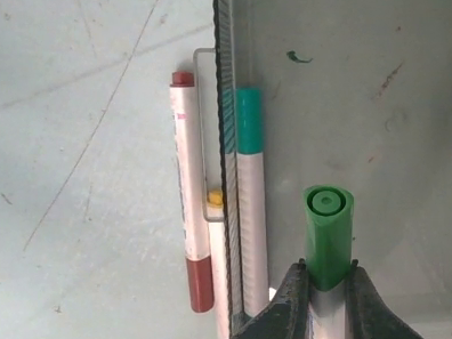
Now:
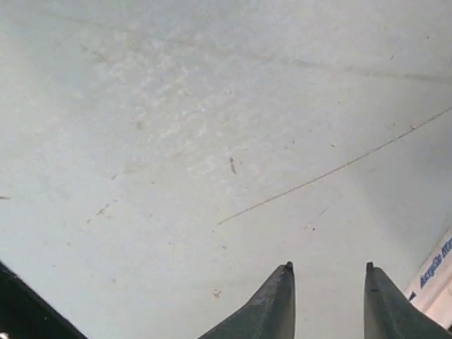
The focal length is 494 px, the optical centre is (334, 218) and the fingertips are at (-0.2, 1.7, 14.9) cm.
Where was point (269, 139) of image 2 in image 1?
[19, 167]
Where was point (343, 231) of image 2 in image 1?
[112, 210]
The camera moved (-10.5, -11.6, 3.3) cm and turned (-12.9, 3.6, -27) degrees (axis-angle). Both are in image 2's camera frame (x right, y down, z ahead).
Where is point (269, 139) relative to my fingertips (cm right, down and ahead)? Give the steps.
In image 1: (19, 167)
Lens distortion: small
With the camera's turn undone = (19, 167) rotated by (12.9, -3.6, 27) degrees = (38, -119)
Shift in y = -119 - 139 = -258 px
Pixels from centre = -119 - 218 = -337 px
Depth = (focal length × move down - pixels from centre × move ahead) / shift = (494 × (-11.6) - (-337) × 3.3) / (-258) = (-5730.4 - (-1112.1)) / (-258) = -4618.3 / (-258) = 17.9 cm
Right of the camera = (x - centre x) × depth / focal length = (269 - 334) × 17.9 / 494 = -2.4 cm
Down from the camera = (y - centre y) × depth / focal length = (139 - 218) × 17.9 / 494 = -2.9 cm
From the fingertips = (right, down, depth) - fingertips = (-2.4, -2.9, 17.9) - (-0.2, 1.7, 14.9) = (-2.2, -4.6, 3.0) cm
Between the fingers? no
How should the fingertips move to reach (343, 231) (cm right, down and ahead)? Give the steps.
In image 1: (112, 210)
Lens distortion: small
With the camera's turn undone = (112, 210) rotated by (12.9, -3.6, 27) degrees = (119, -20)
Shift in y = -20 - 231 = -251 px
Pixels from centre = -20 - 218 = -238 px
Depth = (focal length × move down - pixels from centre × move ahead) / shift = (494 × (-11.6) - (-238) × 3.3) / (-251) = (-5730.4 - (-785.4)) / (-251) = -4945 / (-251) = 19.7 cm
Right of the camera = (x - centre x) × depth / focal length = (343 - 334) × 19.7 / 494 = 0.4 cm
Down from the camera = (y - centre y) × depth / focal length = (231 - 218) × 19.7 / 494 = 0.5 cm
From the fingertips = (right, down, depth) - fingertips = (0.4, 0.5, 19.7) - (-0.2, 1.7, 14.9) = (0.6, -1.2, 4.8) cm
Between the fingers? no
